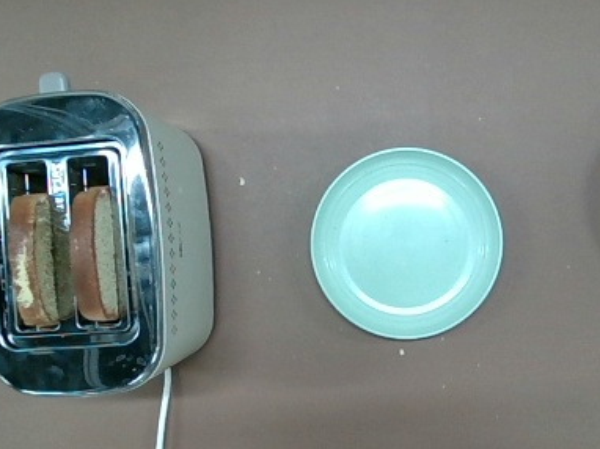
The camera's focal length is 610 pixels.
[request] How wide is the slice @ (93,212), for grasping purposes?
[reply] Approx. 1.3 in.
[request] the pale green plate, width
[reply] Approx. 7.7 in.
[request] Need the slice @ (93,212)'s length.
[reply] Approx. 4.0 in.
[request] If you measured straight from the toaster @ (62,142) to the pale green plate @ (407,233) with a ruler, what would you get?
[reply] Approx. 13.5 in.
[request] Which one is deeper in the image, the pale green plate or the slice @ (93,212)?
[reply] The pale green plate.
